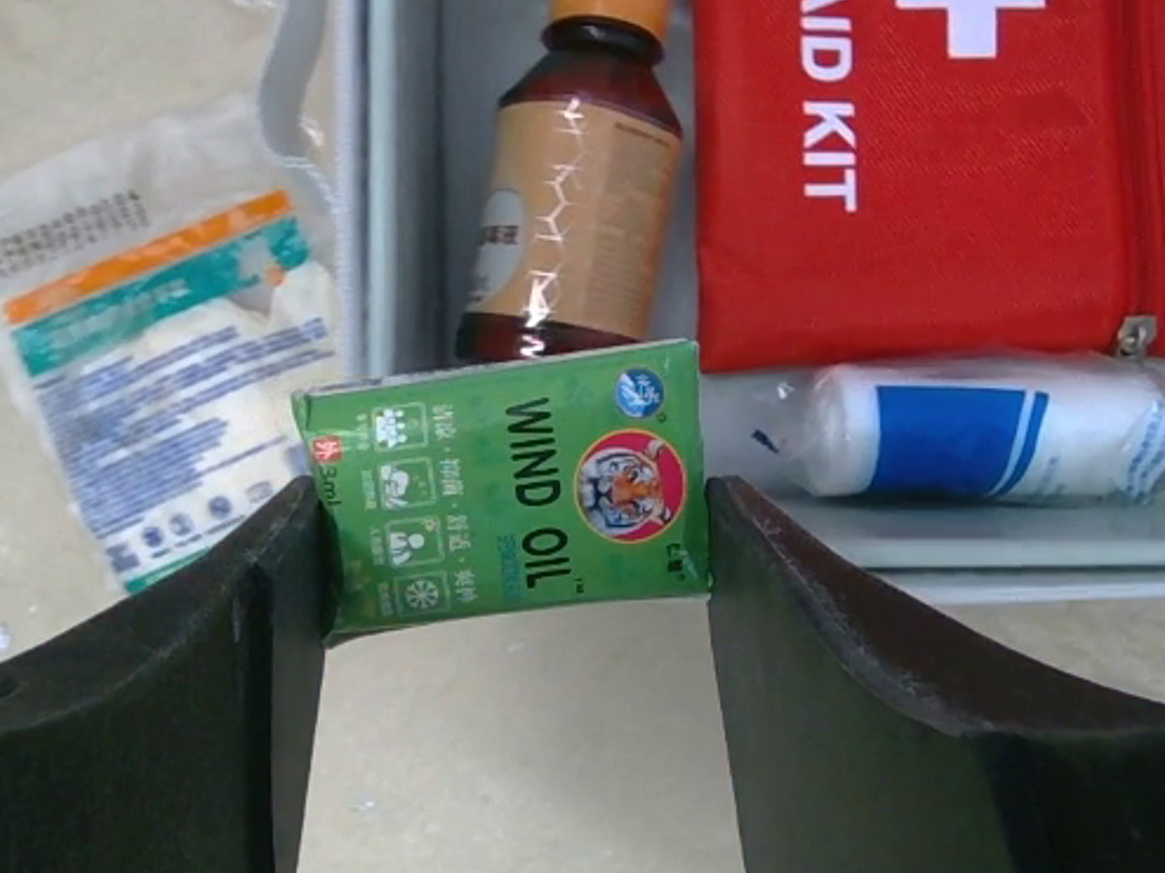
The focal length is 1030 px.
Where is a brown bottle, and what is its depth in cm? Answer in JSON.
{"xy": [584, 168], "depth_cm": 22.5}
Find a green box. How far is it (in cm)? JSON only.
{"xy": [509, 474], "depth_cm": 13.5}
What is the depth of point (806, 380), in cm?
25.4
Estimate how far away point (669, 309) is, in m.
0.262
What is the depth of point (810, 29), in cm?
25.0
